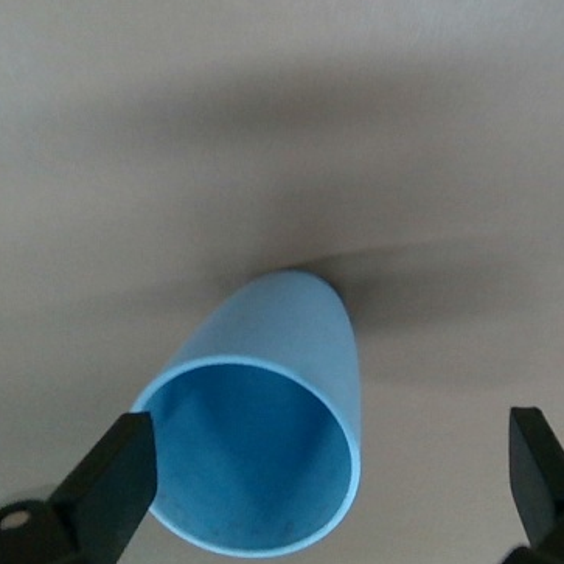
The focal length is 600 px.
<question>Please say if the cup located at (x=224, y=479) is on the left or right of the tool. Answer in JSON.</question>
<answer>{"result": "left"}</answer>
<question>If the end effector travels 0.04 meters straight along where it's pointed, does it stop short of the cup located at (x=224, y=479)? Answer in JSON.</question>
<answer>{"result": true}</answer>
